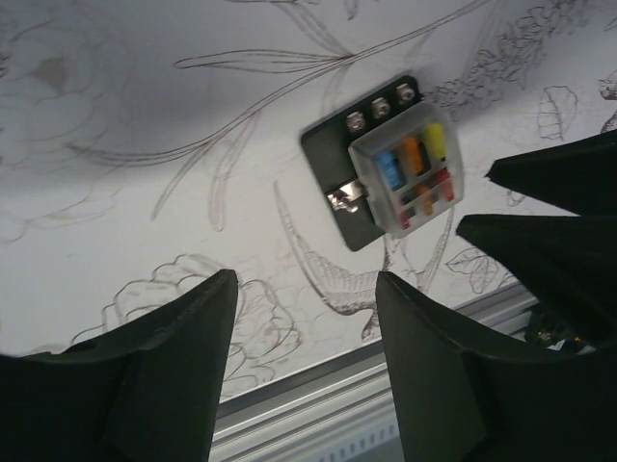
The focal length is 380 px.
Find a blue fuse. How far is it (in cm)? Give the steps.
Location: (388, 163)
Edge pixels: (383, 151), (400, 187)
Apparent size = √((400 - 383)² + (187 - 151)²) = 40 px
True size ≈ 2.1 cm
Distance from the camera = focal length · true size / apparent size = 380 · 2.1 / 40 = 19.9 cm
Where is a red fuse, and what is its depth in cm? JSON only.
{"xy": [442, 175], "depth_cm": 20.1}
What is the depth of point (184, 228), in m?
0.195
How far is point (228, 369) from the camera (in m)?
0.258
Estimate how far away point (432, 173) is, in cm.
19.9
